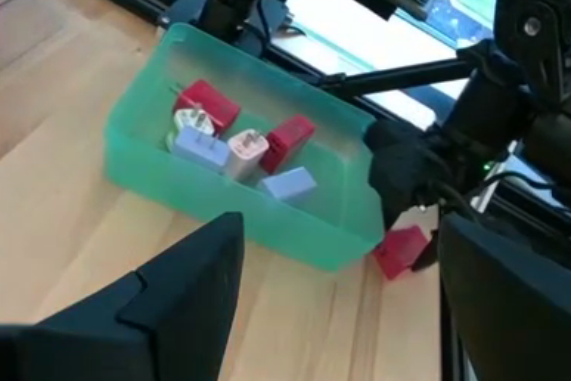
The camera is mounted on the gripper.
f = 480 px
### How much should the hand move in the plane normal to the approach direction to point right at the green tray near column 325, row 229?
1.5 cm to the right; 14.8 cm down

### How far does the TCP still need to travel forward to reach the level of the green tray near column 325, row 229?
26.7 cm

